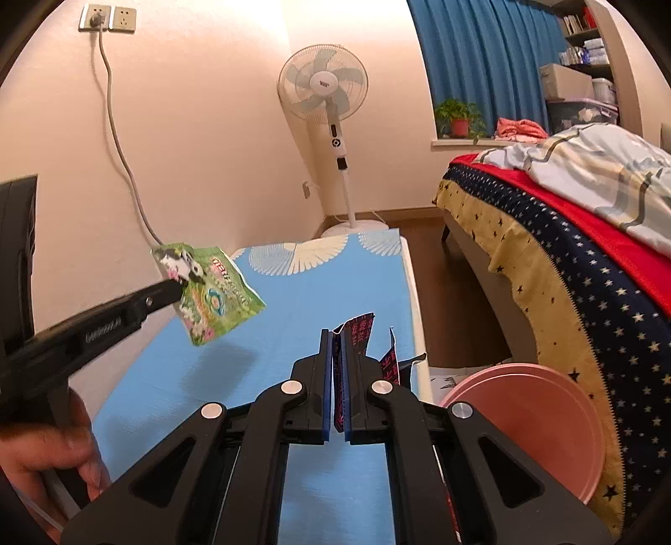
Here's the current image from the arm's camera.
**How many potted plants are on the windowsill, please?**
There is one potted plant on the windowsill.

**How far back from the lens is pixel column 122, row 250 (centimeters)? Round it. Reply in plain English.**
Estimated at 34 cm.

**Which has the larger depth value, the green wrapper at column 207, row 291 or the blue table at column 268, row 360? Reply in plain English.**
The blue table is farther.

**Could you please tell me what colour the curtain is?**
The curtain is blue.

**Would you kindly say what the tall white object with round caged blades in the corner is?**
It is a standing electric fan.

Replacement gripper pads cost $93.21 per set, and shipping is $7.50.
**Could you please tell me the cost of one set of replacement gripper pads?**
$93.21 per set

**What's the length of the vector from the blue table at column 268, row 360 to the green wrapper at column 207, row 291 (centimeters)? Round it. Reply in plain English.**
Roughly 16 cm.

